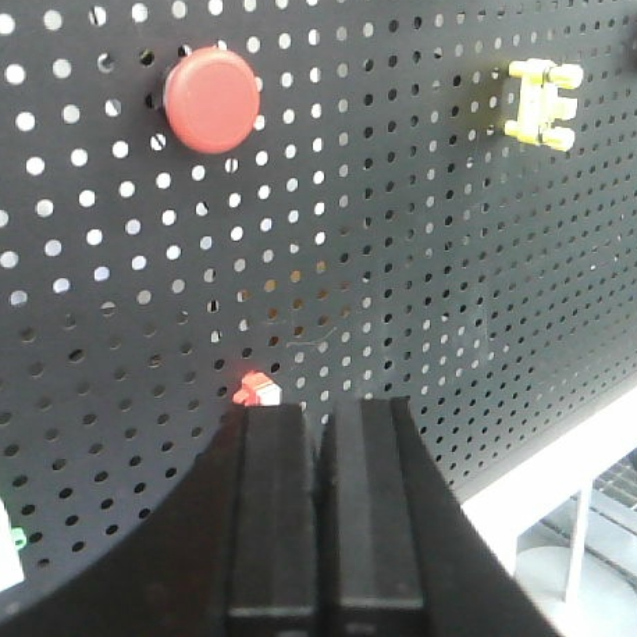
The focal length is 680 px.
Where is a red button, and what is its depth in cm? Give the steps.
Pixel: (210, 100)
Endpoints: (212, 47), (212, 153)
Size in pixels = 153 - 47 = 106 px
Actual size ≈ 3.8 cm
Distance = focal length · actual size / size in pixels = 680 · 3.8 / 106 = 24.4 cm
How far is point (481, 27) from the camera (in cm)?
36.4
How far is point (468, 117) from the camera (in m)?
0.377
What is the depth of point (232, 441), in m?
0.096
